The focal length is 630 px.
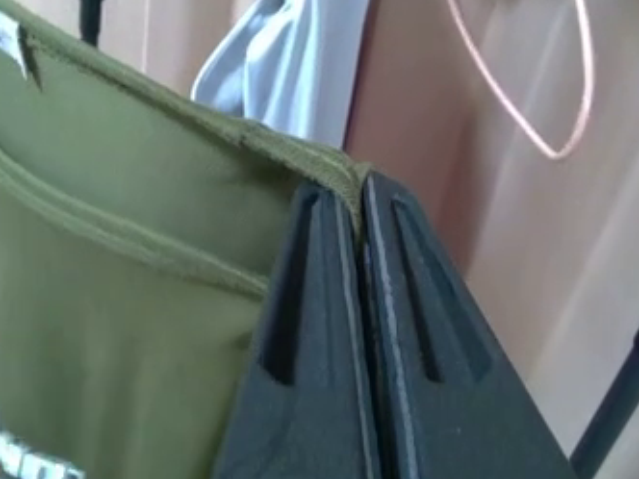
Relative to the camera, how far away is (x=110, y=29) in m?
0.942

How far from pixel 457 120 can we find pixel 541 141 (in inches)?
3.99

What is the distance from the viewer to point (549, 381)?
2.422ft

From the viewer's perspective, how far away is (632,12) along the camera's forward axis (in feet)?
1.851

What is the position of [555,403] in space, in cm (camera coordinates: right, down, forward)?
(27.6, 19.1, 74.1)

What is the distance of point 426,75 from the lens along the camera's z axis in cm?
68.1

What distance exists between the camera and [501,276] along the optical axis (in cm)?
73.6

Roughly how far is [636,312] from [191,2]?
61.6cm

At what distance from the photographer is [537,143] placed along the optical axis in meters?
0.626

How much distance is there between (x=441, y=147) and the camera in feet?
2.324

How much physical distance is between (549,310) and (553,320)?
0.012 m

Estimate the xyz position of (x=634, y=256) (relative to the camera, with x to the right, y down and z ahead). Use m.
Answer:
(0.316, 0.017, 0.631)

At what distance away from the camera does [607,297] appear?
0.661 metres

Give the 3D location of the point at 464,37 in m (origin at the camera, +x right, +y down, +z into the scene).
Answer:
(0.151, -0.211, 0.645)

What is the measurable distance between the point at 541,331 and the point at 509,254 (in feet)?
0.317

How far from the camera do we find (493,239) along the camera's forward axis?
0.726 m
